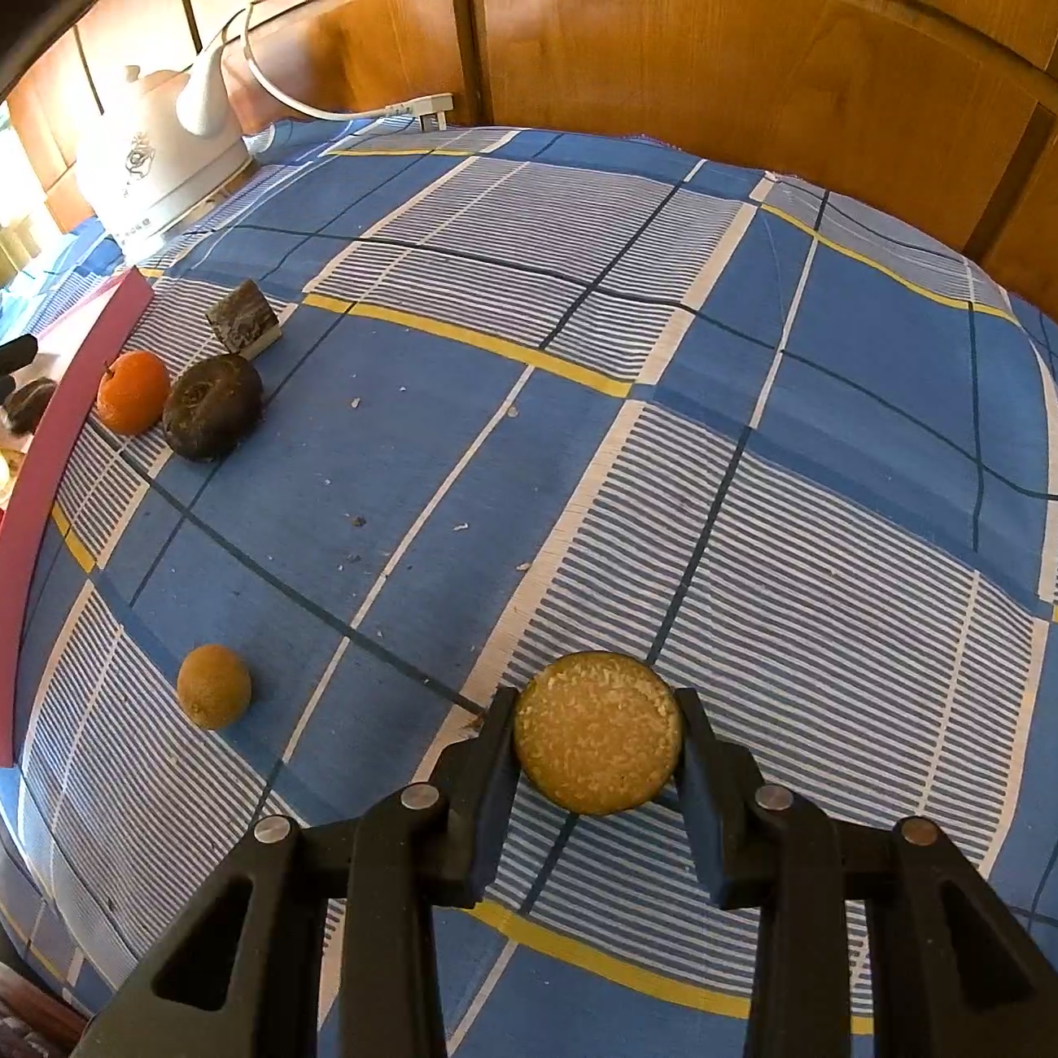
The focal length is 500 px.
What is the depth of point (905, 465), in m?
0.15
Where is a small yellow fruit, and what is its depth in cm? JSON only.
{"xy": [214, 688], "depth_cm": 10.4}
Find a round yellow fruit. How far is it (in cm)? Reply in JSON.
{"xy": [598, 725], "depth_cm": 10.0}
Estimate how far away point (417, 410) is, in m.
0.16
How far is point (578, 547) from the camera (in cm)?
14.0
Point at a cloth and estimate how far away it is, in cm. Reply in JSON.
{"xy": [707, 420], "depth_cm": 15.5}
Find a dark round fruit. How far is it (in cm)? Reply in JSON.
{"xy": [214, 405], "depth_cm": 13.5}
